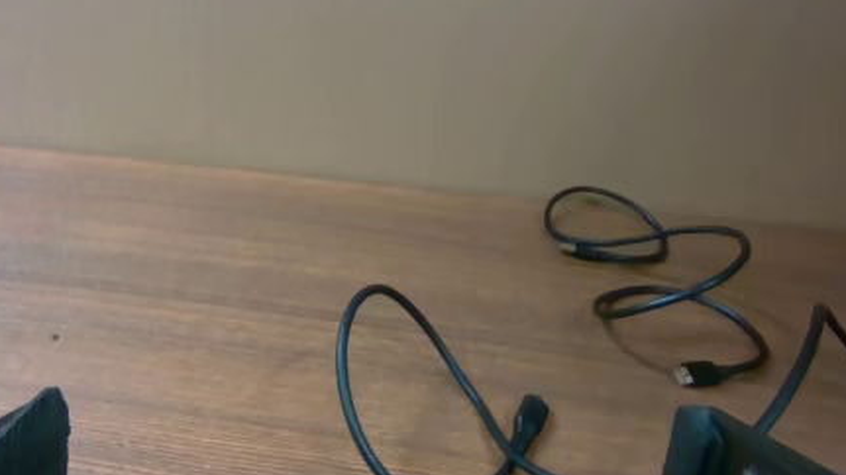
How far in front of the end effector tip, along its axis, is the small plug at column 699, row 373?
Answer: Roughly 24.2 cm.
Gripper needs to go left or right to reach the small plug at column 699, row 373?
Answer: Right.
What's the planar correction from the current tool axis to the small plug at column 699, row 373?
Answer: Right: 19.8 cm / down: 18.8 cm.
